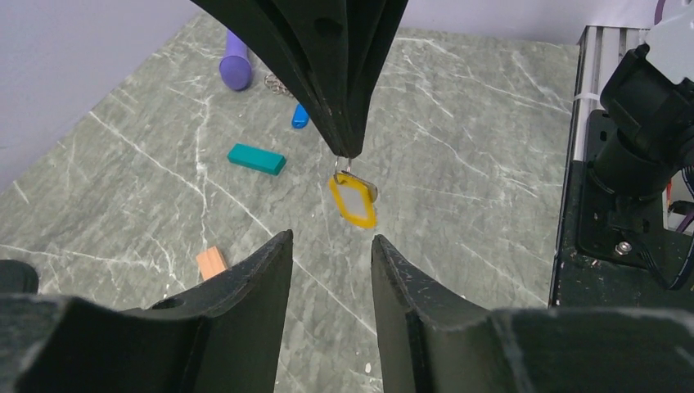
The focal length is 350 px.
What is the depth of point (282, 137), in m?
0.486
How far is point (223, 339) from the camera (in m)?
0.067
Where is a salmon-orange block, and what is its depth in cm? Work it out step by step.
Pixel: (212, 262)
Endpoints: (198, 268), (223, 256)
Apparent size = sqrt((223 - 198)^2 + (268 - 256)^2) = 28 px
Actual size ≈ 2.9 cm
Distance = focal length * actual size / apparent size = 350 * 2.9 / 28 = 36.2 cm
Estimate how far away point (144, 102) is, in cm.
57.5
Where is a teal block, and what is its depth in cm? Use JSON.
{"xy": [256, 159], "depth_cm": 45.3}
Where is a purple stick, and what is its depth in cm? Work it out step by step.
Pixel: (236, 61)
Endpoints: (219, 64), (248, 57)
Apparent size = sqrt((248 - 219)^2 + (64 - 57)^2) = 30 px
Actual size ≈ 4.4 cm
Distance = focal length * actual size / apparent size = 350 * 4.4 / 30 = 51.3 cm
